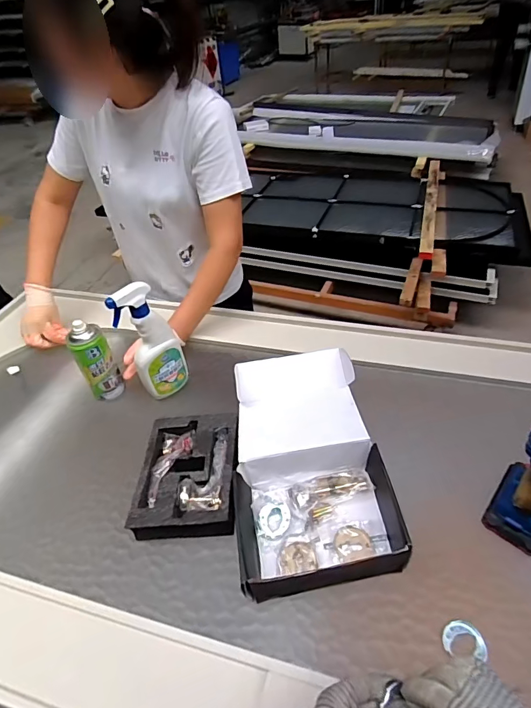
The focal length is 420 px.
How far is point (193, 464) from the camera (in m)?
0.660
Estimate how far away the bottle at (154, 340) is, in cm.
79.3
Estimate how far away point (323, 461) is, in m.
0.660
